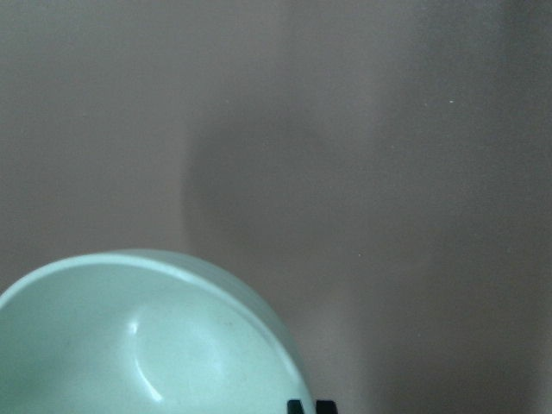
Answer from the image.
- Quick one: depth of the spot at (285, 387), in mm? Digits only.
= 180
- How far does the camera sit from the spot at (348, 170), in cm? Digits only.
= 26
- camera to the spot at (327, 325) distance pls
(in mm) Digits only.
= 270
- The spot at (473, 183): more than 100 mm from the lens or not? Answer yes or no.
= Yes.
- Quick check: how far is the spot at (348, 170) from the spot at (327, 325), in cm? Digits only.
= 11
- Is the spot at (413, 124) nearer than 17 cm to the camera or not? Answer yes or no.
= No.
